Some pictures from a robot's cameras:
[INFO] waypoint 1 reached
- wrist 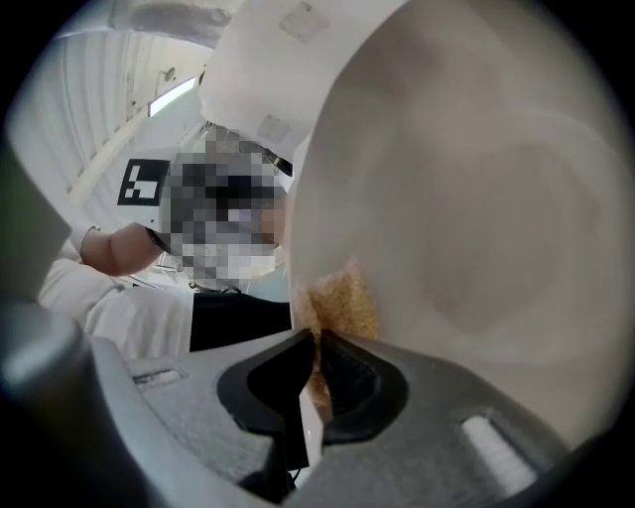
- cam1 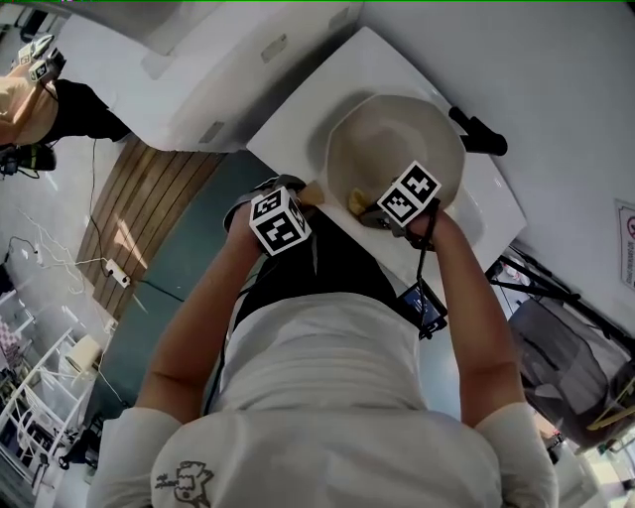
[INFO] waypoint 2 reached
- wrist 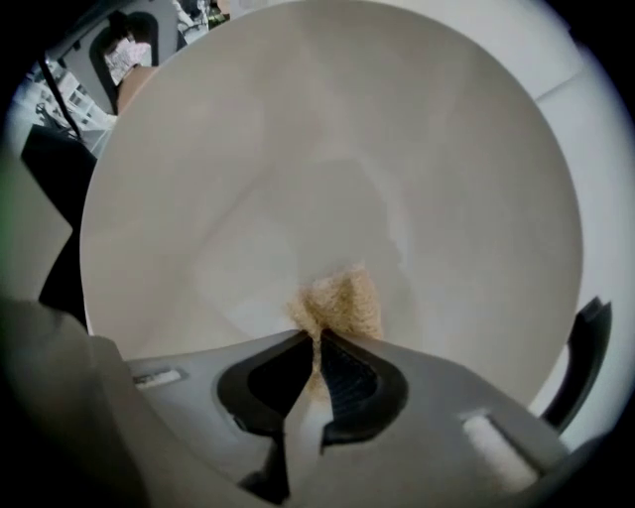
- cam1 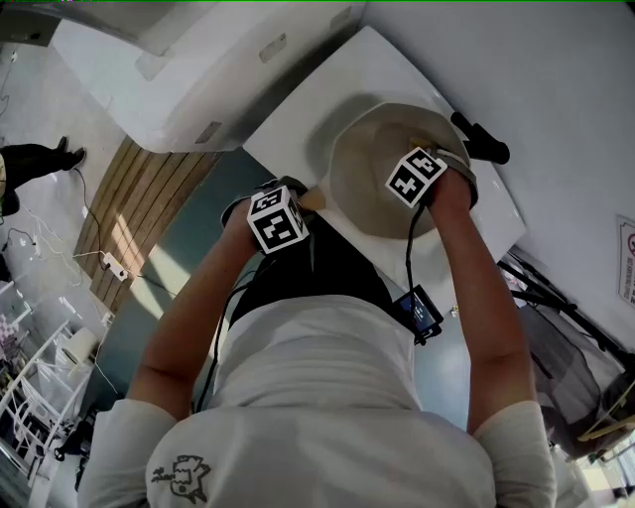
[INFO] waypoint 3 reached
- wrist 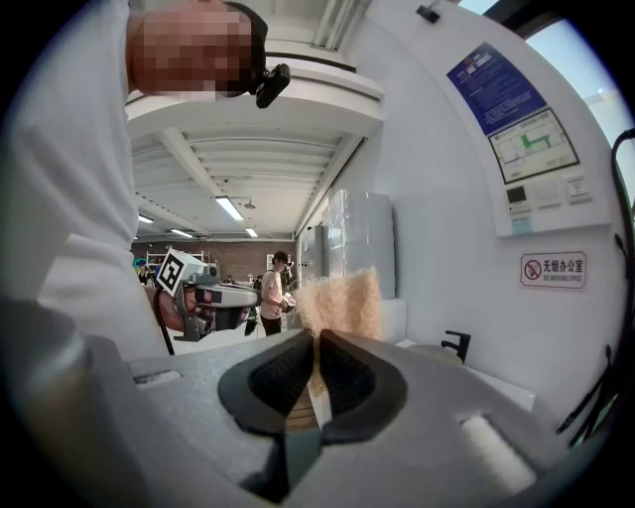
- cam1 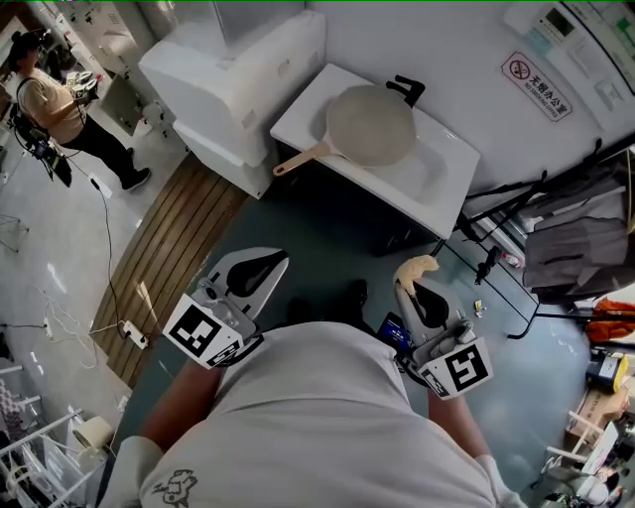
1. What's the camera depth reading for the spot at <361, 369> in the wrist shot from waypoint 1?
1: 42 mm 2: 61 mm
2
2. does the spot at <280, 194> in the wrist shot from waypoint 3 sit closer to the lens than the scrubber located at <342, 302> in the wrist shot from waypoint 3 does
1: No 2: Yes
1
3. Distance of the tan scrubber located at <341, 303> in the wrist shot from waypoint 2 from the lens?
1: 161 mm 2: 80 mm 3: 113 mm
3
